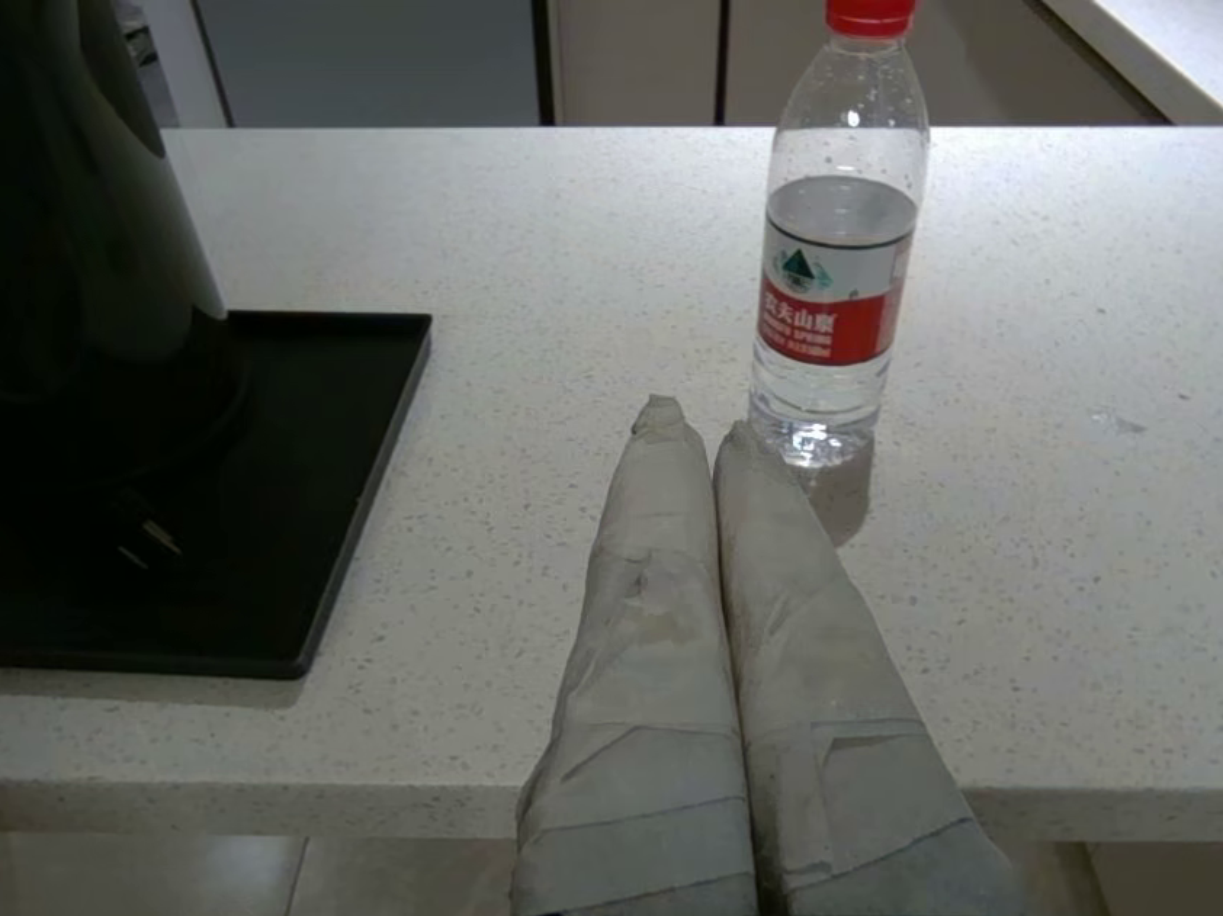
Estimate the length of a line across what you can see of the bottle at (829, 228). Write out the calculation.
Actual span ≈ 5.8 cm
Edges: (766, 220), (910, 240)
Span in the image = sqrt((910 - 766)^2 + (240 - 220)^2) = 145 px
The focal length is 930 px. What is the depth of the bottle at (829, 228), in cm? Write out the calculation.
Depth = focal length * actual span / span in the image = 930 * 5.8 / 145 = 37.2 cm
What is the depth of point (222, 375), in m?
0.443
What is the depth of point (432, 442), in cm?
46.3
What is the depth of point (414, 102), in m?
1.658
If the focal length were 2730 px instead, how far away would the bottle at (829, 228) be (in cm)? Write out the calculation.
Depth = focal length * actual span / span in the image = 2730 * 5.8 / 145 = 109.2 cm
